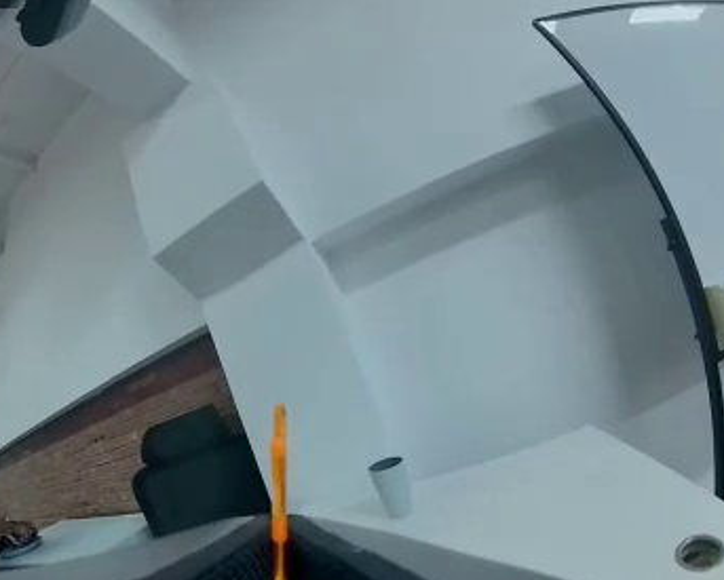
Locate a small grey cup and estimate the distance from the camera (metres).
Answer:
(391, 488), 0.558 metres

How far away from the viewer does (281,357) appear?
0.85m

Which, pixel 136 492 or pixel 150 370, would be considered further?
pixel 150 370

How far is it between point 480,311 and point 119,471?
5.853 feet

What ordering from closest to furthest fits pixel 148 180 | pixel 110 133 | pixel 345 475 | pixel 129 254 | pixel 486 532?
pixel 486 532
pixel 345 475
pixel 148 180
pixel 129 254
pixel 110 133

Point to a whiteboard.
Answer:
[701,209]

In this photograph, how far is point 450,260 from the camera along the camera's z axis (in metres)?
0.98

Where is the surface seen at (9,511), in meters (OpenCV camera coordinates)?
(-3.280, 1.959, 1.337)

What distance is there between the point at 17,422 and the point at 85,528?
3.200ft

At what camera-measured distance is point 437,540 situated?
445 millimetres

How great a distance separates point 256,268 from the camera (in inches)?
35.67

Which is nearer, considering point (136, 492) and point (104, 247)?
point (136, 492)

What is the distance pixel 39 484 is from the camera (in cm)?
126.1

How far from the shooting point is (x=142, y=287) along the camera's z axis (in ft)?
3.48

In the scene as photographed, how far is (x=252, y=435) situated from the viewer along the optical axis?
834 millimetres

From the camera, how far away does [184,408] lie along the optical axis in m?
1.10

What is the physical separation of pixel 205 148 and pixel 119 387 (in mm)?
1176

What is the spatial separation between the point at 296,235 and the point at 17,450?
2839 mm

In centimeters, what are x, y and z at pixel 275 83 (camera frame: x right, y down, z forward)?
(-25.7, -72.1, 102.5)
